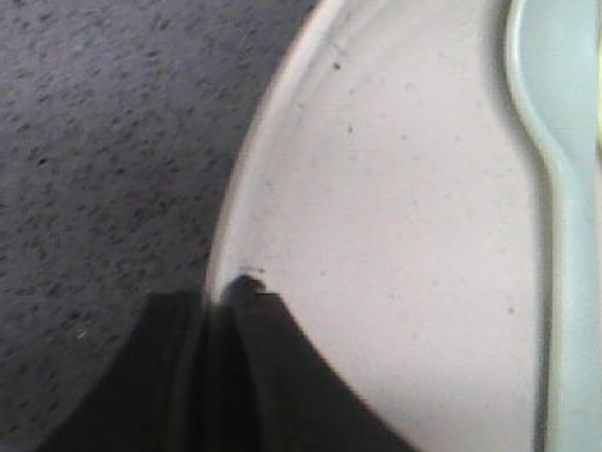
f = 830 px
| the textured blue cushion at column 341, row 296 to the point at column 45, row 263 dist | no textured blue cushion visible |
